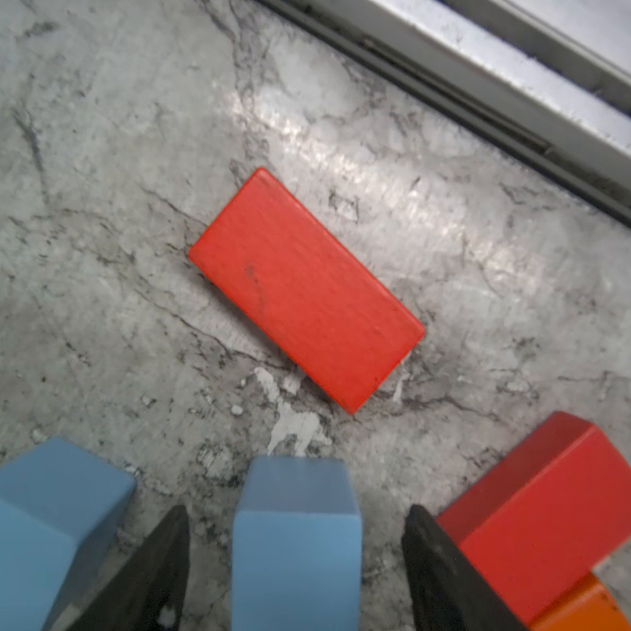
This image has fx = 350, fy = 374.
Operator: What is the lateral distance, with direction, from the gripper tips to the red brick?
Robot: Right 7 cm.
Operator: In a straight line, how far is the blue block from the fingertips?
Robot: 2 cm.
